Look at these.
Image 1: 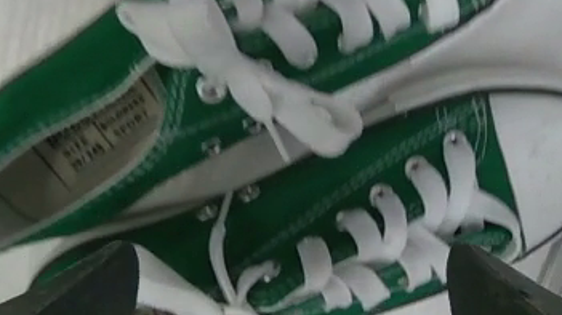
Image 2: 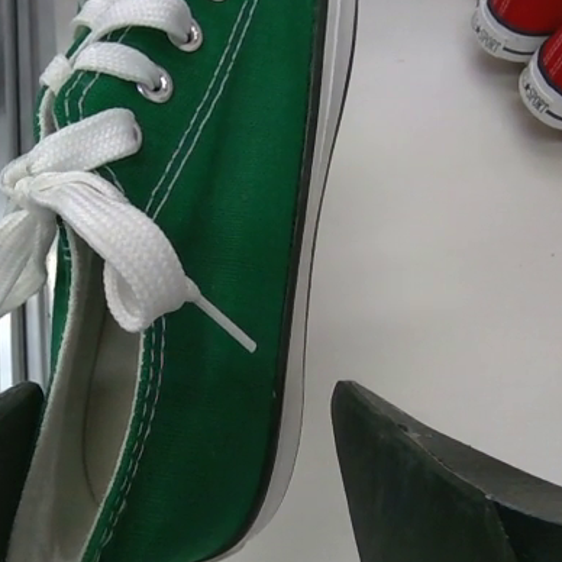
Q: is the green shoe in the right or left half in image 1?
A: left
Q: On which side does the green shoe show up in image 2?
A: left
